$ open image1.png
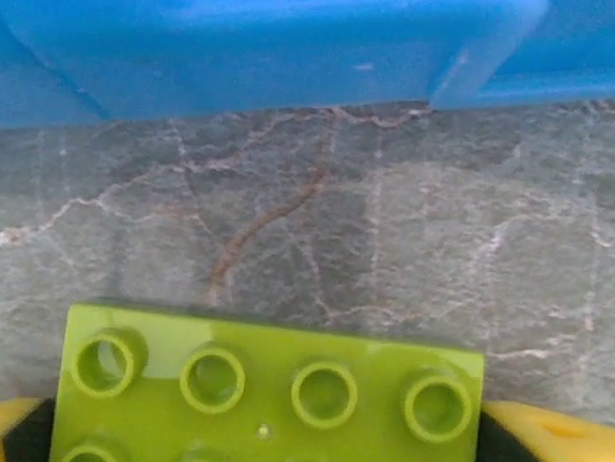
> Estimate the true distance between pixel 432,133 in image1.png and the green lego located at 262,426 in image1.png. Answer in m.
0.05 m
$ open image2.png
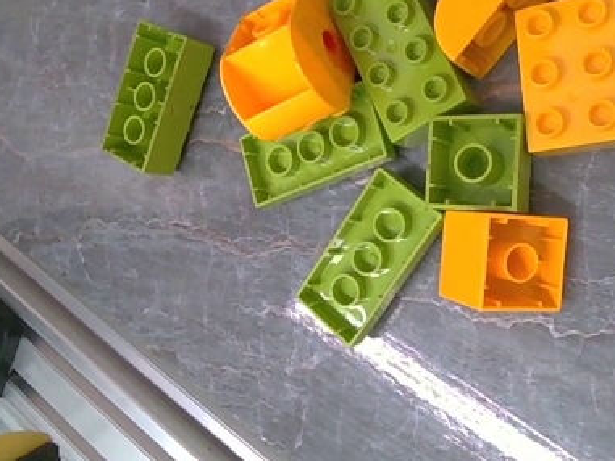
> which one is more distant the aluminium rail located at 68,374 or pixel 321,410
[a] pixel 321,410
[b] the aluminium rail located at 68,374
[b] the aluminium rail located at 68,374
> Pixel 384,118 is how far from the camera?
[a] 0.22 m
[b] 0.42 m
[a] 0.22 m
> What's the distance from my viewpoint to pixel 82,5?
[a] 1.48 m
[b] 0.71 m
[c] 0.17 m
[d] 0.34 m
[d] 0.34 m
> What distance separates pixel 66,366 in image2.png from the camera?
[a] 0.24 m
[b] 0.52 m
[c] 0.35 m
[c] 0.35 m
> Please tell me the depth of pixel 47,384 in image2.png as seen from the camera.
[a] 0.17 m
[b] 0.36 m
[b] 0.36 m
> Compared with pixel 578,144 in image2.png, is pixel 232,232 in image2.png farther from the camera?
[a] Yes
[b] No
[a] Yes
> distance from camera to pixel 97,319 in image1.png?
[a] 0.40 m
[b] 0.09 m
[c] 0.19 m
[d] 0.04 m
[b] 0.09 m
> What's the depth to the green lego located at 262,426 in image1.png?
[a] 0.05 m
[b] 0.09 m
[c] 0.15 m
[b] 0.09 m
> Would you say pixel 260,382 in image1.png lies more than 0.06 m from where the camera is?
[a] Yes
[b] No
[a] Yes
